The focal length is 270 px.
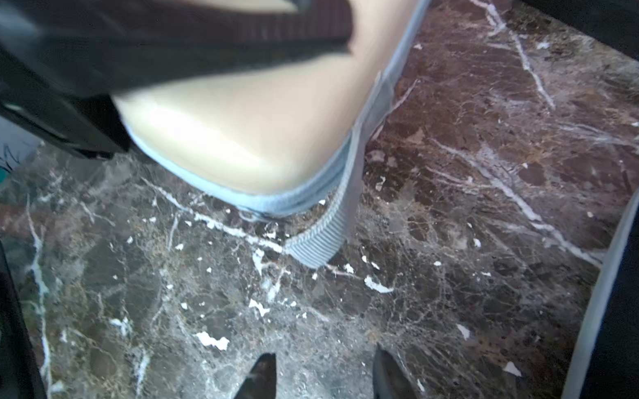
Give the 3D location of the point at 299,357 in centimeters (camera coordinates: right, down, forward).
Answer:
(-1.4, 10.4, 18.9)

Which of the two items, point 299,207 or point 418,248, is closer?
point 299,207

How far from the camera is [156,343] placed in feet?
0.747

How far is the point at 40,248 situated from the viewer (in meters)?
0.327

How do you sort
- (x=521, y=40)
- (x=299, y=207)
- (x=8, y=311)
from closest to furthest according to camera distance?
(x=299, y=207)
(x=521, y=40)
(x=8, y=311)

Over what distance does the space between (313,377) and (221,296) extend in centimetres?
9.7

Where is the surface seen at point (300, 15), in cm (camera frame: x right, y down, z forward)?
(-0.5, -4.8, 7.9)

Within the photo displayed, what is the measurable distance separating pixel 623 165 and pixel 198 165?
0.253m

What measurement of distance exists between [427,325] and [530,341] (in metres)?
0.056

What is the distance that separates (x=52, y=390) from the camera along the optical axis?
239mm

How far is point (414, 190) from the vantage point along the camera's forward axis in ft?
0.707

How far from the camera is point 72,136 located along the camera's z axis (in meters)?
0.089

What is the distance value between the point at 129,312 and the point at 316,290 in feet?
0.592

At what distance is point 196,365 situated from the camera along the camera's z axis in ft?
0.685

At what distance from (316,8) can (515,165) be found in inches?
7.37

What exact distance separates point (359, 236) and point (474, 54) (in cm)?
18.9

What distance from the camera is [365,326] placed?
18.5 cm

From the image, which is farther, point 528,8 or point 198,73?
point 528,8

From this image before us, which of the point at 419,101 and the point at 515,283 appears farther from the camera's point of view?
the point at 419,101

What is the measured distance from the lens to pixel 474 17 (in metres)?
0.271

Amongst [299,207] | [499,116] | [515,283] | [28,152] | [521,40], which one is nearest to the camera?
[299,207]

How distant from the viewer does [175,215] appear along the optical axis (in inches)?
11.11

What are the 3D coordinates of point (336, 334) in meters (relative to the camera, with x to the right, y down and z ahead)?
(0.012, 0.087, 0.188)
